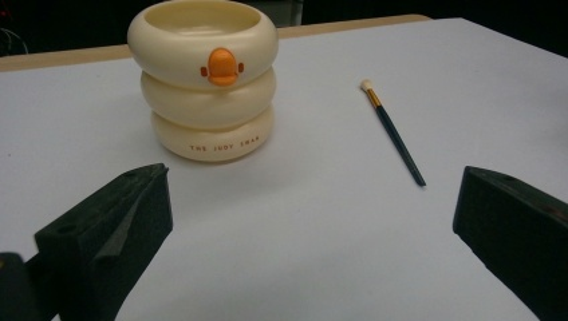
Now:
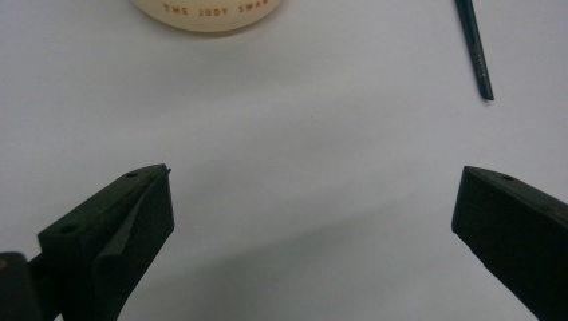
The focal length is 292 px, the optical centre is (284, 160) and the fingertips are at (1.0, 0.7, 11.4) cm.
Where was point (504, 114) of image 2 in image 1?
[436, 193]
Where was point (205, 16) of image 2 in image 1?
[218, 151]
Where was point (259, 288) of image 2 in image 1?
out of view
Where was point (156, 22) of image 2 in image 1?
[178, 156]
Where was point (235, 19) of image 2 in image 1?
[237, 151]
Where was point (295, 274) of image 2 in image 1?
out of view
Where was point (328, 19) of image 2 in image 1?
[301, 146]
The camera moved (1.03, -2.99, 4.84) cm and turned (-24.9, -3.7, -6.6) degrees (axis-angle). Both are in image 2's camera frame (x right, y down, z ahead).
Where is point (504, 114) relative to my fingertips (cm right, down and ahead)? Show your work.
Same point in image 1: (436, 193)
Lens distortion: small
Without the rotation = (436, 193) rotated by (24.9, 3.7, 6.6) degrees = (469, 82)
Shift in x = 469 - 504 = -35 px
Pixels from centre = 469 - 284 = 185 px
Depth = (focal length * move right - pixels from centre * move ahead) / shift = (292 * 1.03 - 185 * 4.84) / (-35) = (300.76 - 895.4) / (-35) = -594.64 / (-35) = 17.0 cm
Right of the camera ~ 13.0 cm
Down from the camera ~ -2.8 cm
From the fingertips = (right, down, depth) - fingertips = (13.0, -2.8, 17.0) - (1.0, 0.7, 11.4) = (12.0, -3.5, 5.6) cm
Between the fingers? no
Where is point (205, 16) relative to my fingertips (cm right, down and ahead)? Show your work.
Same point in image 1: (218, 151)
Lens distortion: small
Without the rotation = (218, 151) rotated by (24.9, 3.7, 6.6) degrees = (241, 7)
Shift in x = 241 - 205 = 36 px
Pixels from centre = 241 - 284 = -43 px
Depth = (focal length * move right - pixels from centre * move ahead) / shift = (292 * 1.03 - (-43) * 4.84) / 36 = (300.76 - (-208.12)) / 36 = 508.88 / 36 = 14.1 cm
Right of the camera = (x - centre x) * depth / focal length = (205 - 284) * 14.1 / 292 = -3.8 cm
Down from the camera = (y - centre y) * depth / focal length = (16 - 160) * 14.1 / 292 = -7.0 cm
From the fingertips = (right, down, depth) - fingertips = (-3.8, -7.0, 14.1) - (1.0, 0.7, 11.4) = (-4.8, -7.7, 2.7) cm
Between the fingers? no
